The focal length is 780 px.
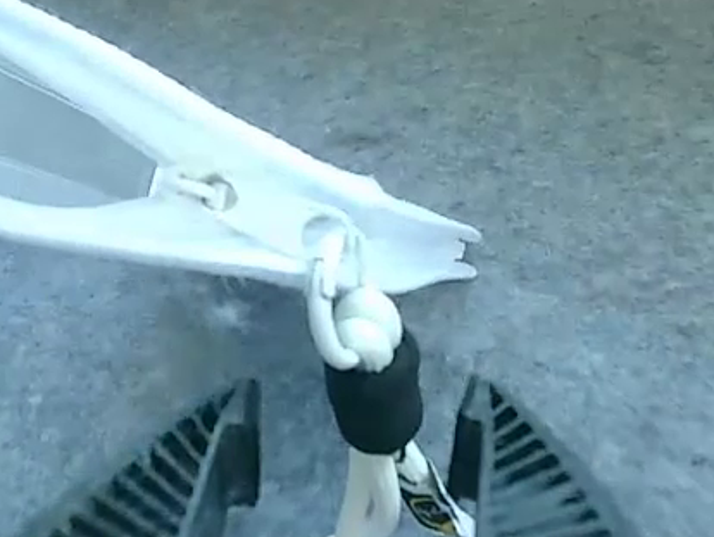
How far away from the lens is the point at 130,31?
51.0 cm

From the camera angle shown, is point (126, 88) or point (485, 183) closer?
point (126, 88)

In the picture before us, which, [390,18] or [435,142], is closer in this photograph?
[435,142]

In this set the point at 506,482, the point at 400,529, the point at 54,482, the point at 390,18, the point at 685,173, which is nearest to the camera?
the point at 506,482

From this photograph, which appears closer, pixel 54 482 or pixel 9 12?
pixel 9 12

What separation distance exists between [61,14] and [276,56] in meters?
0.194

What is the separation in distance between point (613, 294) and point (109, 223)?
0.211m

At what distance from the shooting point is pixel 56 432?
11.06 inches

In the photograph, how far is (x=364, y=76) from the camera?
429mm

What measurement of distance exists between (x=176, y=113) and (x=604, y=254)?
0.216 meters

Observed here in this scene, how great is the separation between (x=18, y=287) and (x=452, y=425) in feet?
0.674

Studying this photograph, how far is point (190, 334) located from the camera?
30.8cm

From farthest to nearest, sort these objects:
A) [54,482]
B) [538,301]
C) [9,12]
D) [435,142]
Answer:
[435,142]
[538,301]
[54,482]
[9,12]

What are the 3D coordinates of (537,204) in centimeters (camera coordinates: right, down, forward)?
(7.7, -2.8, 33.8)

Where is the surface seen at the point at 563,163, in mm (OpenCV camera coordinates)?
(93, -48, 355)

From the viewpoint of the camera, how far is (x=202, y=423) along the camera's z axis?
0.377 ft

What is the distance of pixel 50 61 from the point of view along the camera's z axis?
5.49 inches

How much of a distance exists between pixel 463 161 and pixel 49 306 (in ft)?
0.648

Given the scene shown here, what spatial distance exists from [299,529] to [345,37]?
311 millimetres

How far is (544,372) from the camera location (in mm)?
275

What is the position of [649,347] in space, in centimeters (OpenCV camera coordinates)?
(10.2, 2.8, 28.0)

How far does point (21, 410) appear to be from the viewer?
29.1 centimetres

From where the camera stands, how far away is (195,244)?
14.7 cm
